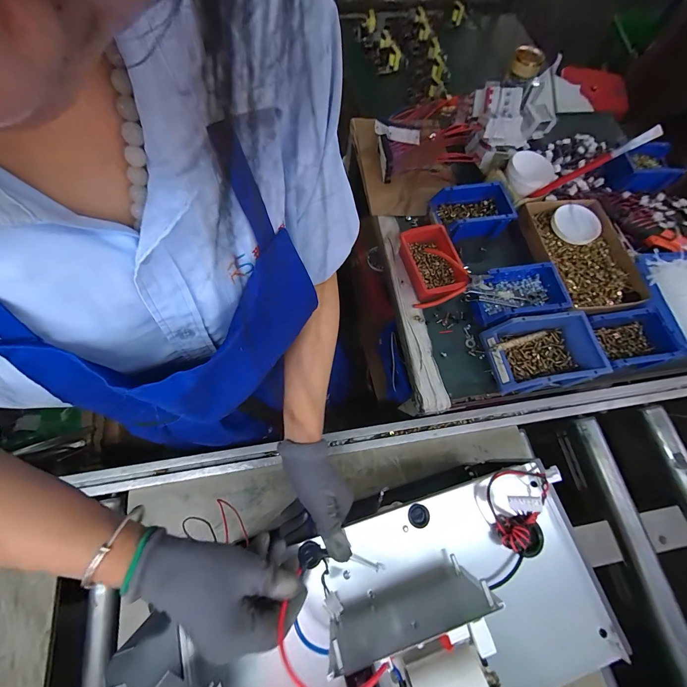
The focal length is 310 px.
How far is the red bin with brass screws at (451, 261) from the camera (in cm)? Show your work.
Endpoints: (423, 225), (444, 302)
True size: about 16.6 cm
Apparent size = sqrt((444 - 423)^2 + (302 - 225)^2) = 80 px
Distance from the camera = focal length * true size / apparent size = 310 * 16.6 / 80 = 64.3 cm
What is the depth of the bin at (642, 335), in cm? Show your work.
Endpoints: (602, 348), (680, 333)
True size: about 15.2 cm
Apparent size = sqrt((680 - 602)^2 + (348 - 333)^2) = 79 px
Distance from the camera = focal length * true size / apparent size = 310 * 15.2 / 79 = 59.6 cm
